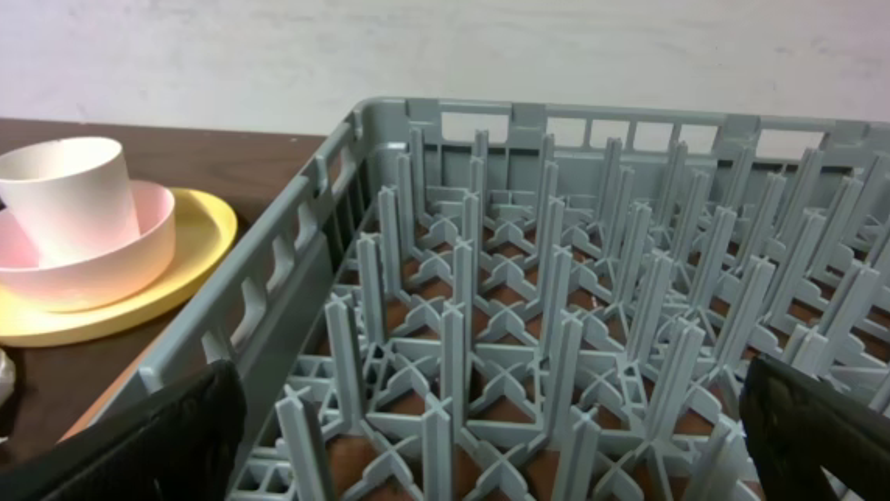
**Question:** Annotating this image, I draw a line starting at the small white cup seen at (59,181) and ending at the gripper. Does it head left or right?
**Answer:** Right.

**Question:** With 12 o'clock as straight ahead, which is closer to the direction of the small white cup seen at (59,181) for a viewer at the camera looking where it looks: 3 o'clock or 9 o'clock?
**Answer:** 9 o'clock.

